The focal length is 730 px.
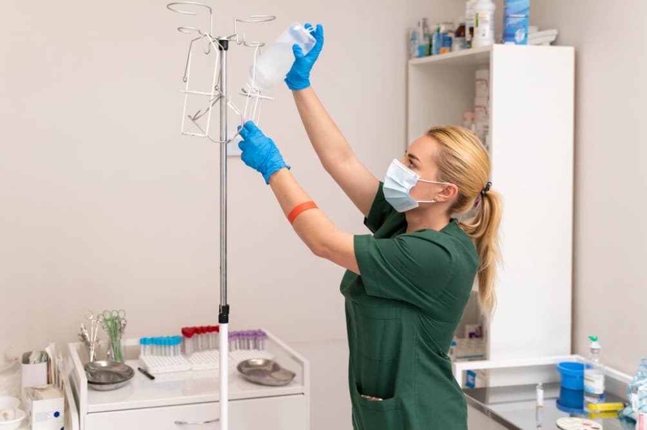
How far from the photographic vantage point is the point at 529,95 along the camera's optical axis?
2490 millimetres

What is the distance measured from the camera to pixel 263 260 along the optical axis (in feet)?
9.46

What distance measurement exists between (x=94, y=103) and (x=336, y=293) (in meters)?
1.19

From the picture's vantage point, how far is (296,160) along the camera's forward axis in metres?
2.91

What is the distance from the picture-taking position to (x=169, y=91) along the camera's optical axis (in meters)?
2.71

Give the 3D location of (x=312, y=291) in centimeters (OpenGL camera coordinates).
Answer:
(-5, -31, -296)

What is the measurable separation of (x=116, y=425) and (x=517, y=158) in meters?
1.53

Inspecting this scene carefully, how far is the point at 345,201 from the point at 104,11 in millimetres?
1162

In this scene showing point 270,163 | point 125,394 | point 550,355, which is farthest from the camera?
point 550,355

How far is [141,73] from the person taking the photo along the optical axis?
2.68 meters

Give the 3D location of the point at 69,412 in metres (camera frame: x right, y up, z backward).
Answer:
(-0.73, -0.57, -2.10)

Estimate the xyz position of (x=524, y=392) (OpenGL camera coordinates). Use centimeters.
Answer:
(68, -60, -247)

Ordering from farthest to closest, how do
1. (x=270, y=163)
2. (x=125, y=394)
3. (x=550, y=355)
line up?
1. (x=550, y=355)
2. (x=125, y=394)
3. (x=270, y=163)

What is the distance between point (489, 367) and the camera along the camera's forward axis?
8.02 feet

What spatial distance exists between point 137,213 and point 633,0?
6.03 feet

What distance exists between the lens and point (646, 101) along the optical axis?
2.26 m

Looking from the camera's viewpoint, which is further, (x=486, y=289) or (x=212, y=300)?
(x=212, y=300)

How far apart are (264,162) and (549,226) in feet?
4.30

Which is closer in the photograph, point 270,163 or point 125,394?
point 270,163

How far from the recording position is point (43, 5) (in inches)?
99.7

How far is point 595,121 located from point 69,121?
1824 millimetres

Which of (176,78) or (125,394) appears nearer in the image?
(125,394)

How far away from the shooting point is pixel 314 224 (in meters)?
1.59
